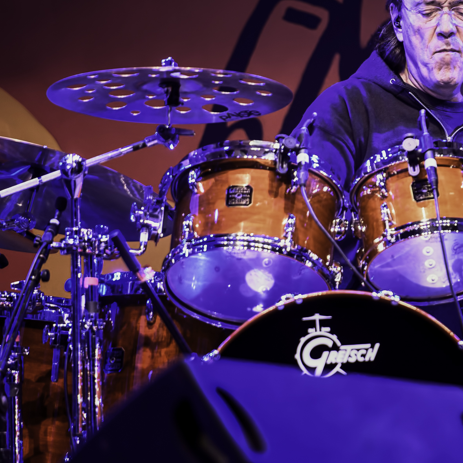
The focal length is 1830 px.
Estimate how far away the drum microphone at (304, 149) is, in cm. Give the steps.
Edge pixels: (309, 118), (299, 187)
Actual size across the line of sight ≈ 22.3 cm
Apparent size = sqrt((309 - 299)^2 + (187 - 118)^2) = 70 px
Distance from the camera = focal length * actual size / apparent size = 1830 * 22.3 / 70 = 583.0 cm
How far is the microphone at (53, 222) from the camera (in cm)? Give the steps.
Edge pixels: (64, 196), (47, 241)
Actual size across the line of sight ≈ 14.6 cm
Apparent size = sqrt((64 - 47)^2 + (241 - 196)^2) = 48 px
Distance from the camera = focal length * actual size / apparent size = 1830 * 14.6 / 48 = 556.6 cm
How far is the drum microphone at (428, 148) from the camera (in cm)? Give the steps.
Edge pixels: (422, 109), (433, 197)
Actual size across the line of sight ≈ 27.5 cm
Apparent size = sqrt((433 - 422)^2 + (197 - 109)^2) = 89 px
Distance from the camera = focal length * actual size / apparent size = 1830 * 27.5 / 89 = 565.4 cm
